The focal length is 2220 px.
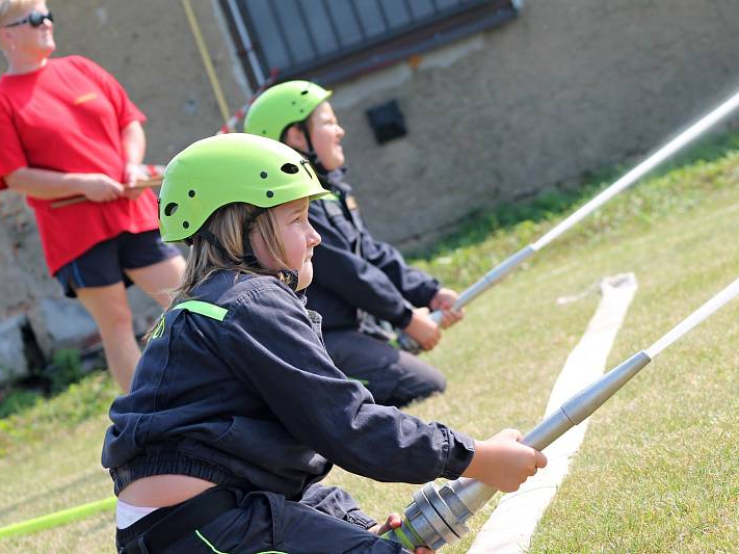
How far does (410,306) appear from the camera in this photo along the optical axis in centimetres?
1058

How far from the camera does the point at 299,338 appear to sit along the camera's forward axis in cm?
525

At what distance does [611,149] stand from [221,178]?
14231mm

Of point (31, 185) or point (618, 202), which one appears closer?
point (31, 185)

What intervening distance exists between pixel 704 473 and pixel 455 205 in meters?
13.7

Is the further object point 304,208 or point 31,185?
point 31,185

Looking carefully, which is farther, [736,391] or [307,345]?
[736,391]

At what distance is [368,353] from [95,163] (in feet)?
6.10

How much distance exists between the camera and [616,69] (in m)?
19.2

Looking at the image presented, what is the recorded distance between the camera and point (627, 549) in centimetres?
535

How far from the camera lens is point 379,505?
745cm

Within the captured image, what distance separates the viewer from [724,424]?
6.60m

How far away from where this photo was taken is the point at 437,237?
19.6 metres

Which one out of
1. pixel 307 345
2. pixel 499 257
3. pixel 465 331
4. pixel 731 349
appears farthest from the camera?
pixel 499 257

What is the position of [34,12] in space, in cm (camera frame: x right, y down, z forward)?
(-164, -129, 1092)

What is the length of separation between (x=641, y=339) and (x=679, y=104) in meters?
10.1

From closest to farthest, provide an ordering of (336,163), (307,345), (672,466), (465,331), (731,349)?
(307,345) < (672,466) < (731,349) < (336,163) < (465,331)

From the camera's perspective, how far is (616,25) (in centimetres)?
1903

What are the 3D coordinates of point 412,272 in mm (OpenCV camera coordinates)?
(216, -21, 11272)

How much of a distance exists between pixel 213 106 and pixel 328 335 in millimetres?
8691

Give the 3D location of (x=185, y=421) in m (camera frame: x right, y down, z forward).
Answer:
(-0.43, 0.33, 5.16)

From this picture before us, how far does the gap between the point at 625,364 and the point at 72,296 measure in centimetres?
605

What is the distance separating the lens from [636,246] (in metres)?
15.4
